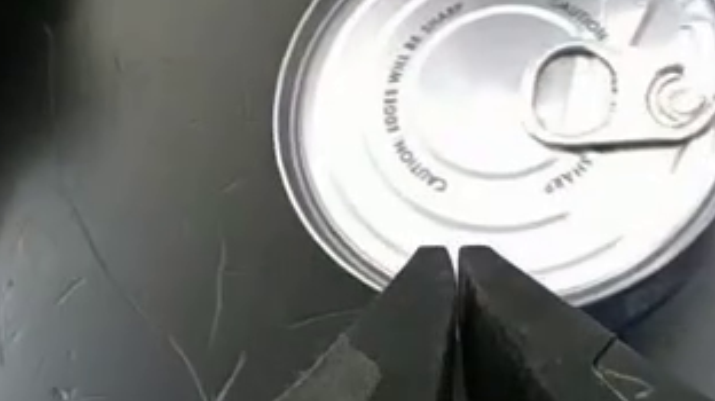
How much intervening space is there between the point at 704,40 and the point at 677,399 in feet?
0.25

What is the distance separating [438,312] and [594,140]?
0.169ft

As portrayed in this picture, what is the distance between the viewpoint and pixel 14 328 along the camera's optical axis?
0.18 metres

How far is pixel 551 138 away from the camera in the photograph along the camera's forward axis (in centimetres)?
11.9

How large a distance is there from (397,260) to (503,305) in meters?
0.04

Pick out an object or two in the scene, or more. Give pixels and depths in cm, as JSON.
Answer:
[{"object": "can", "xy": [519, 97], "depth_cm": 12.4}]

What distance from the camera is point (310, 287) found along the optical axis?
16.6cm

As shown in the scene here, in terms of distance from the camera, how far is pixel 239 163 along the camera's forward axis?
0.599 feet

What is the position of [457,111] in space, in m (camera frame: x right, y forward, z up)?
(0.017, 0.127, 0.016)

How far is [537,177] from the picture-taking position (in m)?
0.12

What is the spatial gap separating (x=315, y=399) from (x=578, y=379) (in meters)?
0.02

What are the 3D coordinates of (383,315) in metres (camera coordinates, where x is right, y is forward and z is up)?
(0.003, 0.081, -0.012)

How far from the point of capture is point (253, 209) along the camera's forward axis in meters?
0.18

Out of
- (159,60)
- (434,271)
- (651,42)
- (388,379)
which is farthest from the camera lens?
(159,60)

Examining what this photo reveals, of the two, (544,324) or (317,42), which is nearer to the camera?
(544,324)

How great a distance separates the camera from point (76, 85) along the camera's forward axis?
208mm

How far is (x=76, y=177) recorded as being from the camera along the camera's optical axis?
19.6 centimetres

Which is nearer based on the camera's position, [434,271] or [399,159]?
[434,271]
